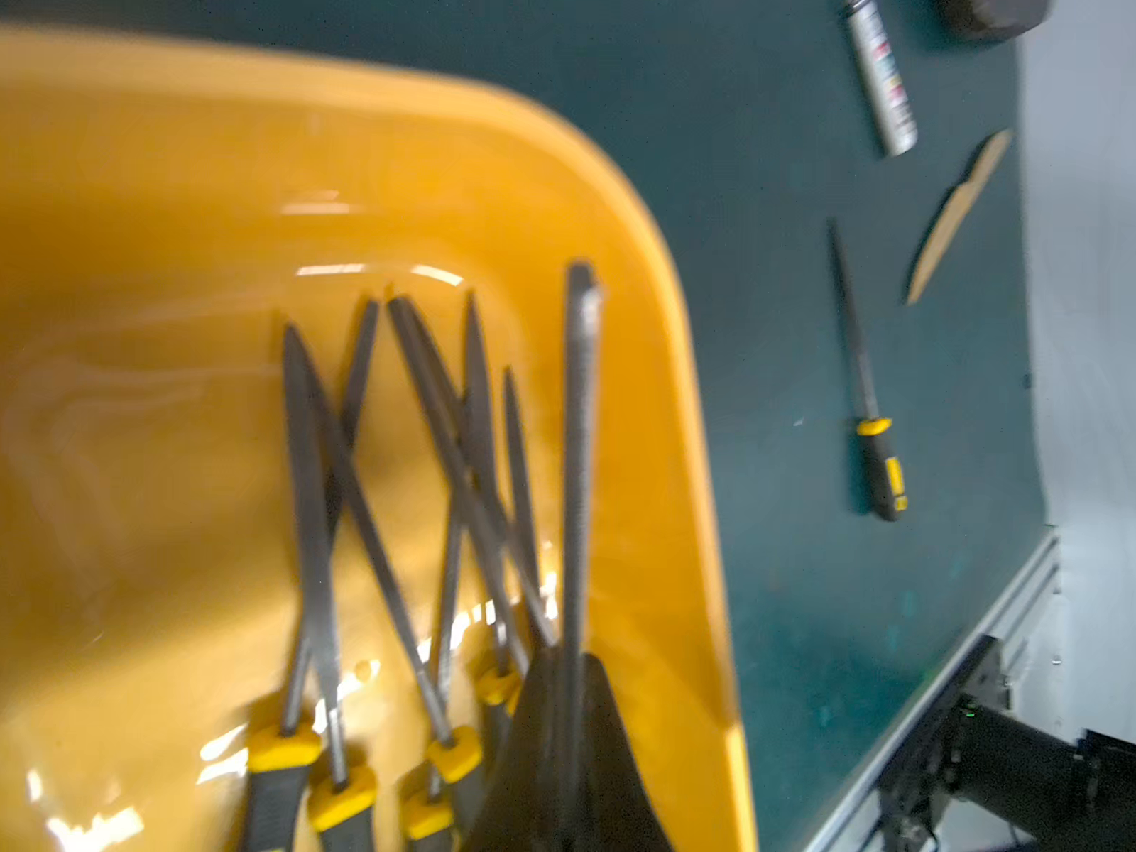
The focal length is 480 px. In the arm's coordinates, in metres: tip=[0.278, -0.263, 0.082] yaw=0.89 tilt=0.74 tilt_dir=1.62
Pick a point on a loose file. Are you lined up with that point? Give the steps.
Loose file: at (879, 465)
Where the gripper would land, going straight down: (458, 591)
Gap right in the picture ≈ 0.251 m
Gap up in the picture ≈ 0.022 m
Picture right, in the arm's axes = (cos(yaw), sin(yaw)) = (cos(0.89), sin(0.89)) = (0.629, 0.777)
Picture up, in the arm's axes = (-sin(yaw), cos(yaw)) = (-0.777, 0.629)
Move = gap right × picture right + gap up × picture up = 0.251 × (0.629, 0.777) + 0.022 × (-0.777, 0.629) = (0.141, 0.209) m
New position = tip + move = (0.278, -0.263) + (0.141, 0.209) = (0.419, -0.054) m
Length of the move = √(0.141² + 0.209²) = 0.252 m
Lined up (within 0.02 m)? 0.252 ≥ 0.02, so no
